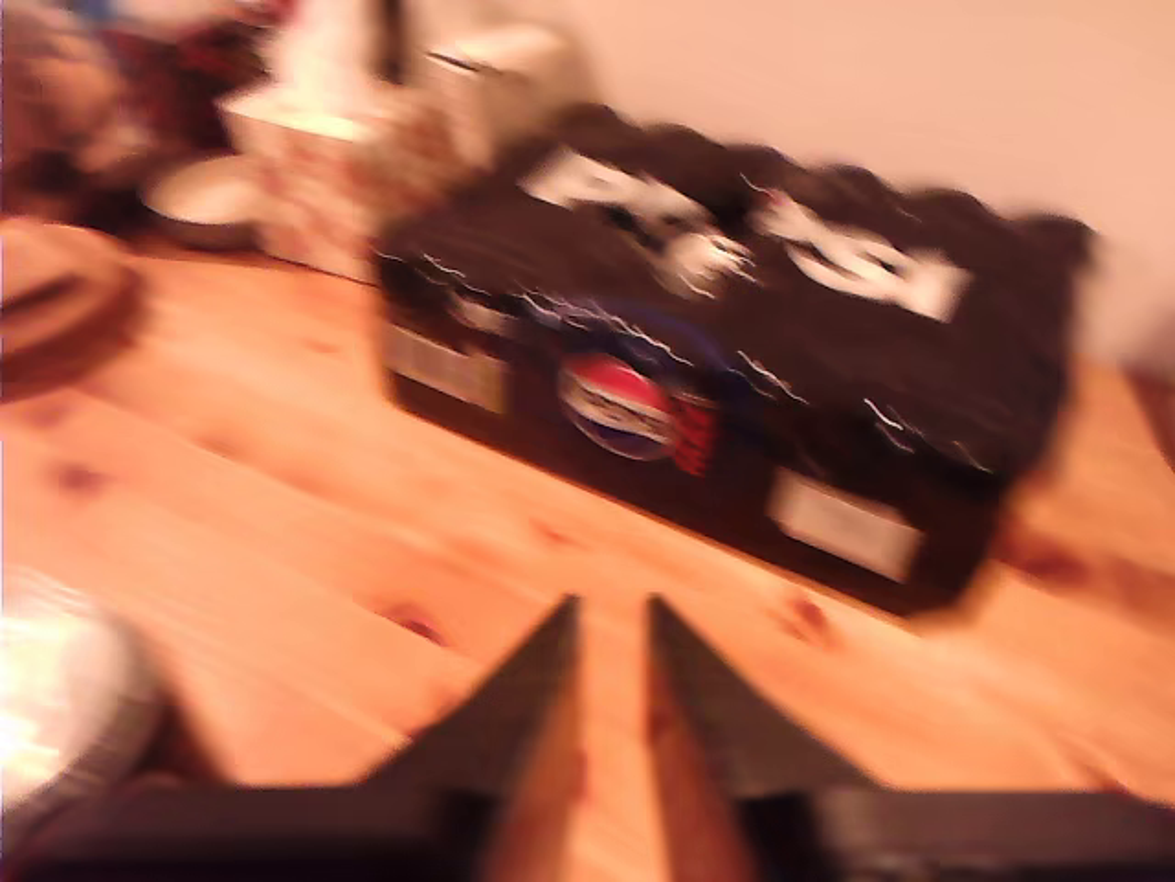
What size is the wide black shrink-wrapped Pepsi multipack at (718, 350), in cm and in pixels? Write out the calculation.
True span ≈ 36.1 cm
Edges: (378, 267), (1048, 432)
Span in pixels = √((1048 − 378)² + (432 − 267)²) = 690 px
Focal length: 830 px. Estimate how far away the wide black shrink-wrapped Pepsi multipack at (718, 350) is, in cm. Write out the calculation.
Depth = focal length × true span / span in pixels = 830 × 36.1 / 690 = 43.4 cm
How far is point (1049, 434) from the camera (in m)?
0.389
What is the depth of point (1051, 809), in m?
0.056
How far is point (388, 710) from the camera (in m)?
0.399
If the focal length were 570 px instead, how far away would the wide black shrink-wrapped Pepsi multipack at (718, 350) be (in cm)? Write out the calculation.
Depth = focal length × true span / span in pixels = 570 × 36.1 / 690 = 29.8 cm
